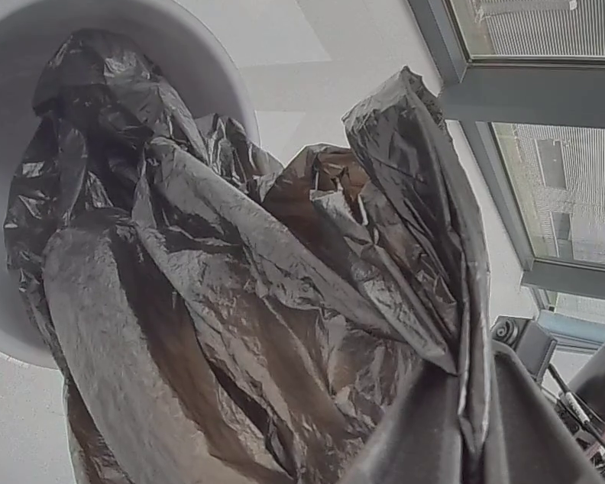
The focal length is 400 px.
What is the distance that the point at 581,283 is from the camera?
180.2 cm

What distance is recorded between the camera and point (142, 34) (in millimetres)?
229

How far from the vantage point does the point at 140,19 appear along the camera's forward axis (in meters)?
0.23

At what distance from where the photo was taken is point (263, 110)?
60.0 centimetres
